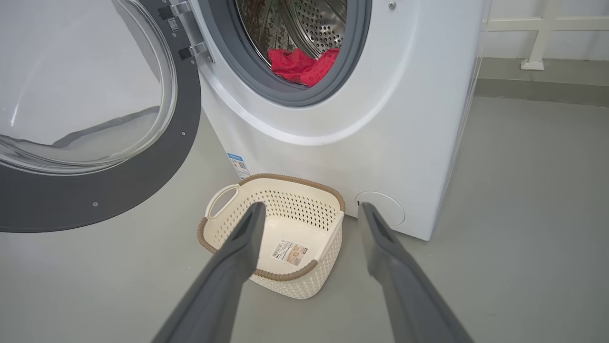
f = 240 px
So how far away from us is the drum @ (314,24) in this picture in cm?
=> 58.3
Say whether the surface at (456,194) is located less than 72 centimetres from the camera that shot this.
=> yes
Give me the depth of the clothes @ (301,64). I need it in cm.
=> 47.4
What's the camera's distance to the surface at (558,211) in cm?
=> 45.5
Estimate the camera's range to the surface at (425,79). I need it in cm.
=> 27.7
